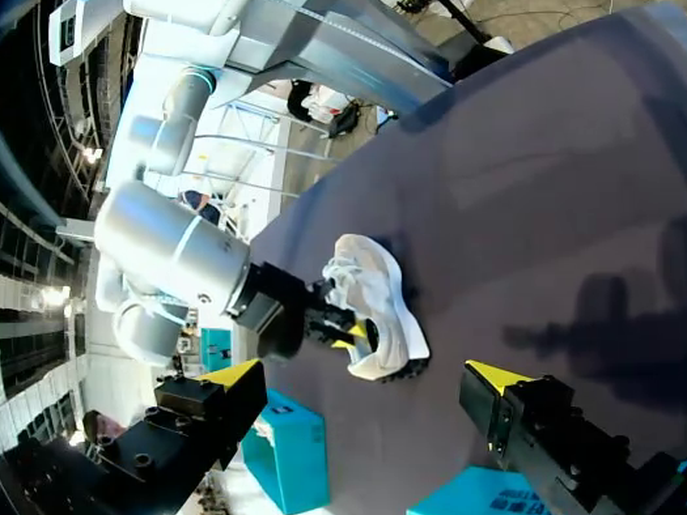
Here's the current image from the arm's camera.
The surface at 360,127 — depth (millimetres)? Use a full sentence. The surface at 360,127 lies at roughly 2047 millimetres from the camera.
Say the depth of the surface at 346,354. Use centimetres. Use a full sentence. Seen from the camera, the surface at 346,354 lies at a depth of 57 centimetres.
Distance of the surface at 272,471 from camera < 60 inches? yes
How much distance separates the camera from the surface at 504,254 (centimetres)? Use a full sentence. Relative to the camera, the surface at 504,254 sits at a depth of 33 centimetres.
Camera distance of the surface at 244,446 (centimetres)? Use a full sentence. Seen from the camera, the surface at 244,446 lies at a depth of 77 centimetres.
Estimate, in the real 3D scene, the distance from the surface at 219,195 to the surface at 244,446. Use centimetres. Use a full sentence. A straight line from the surface at 219,195 to the surface at 244,446 would be 475 centimetres long.
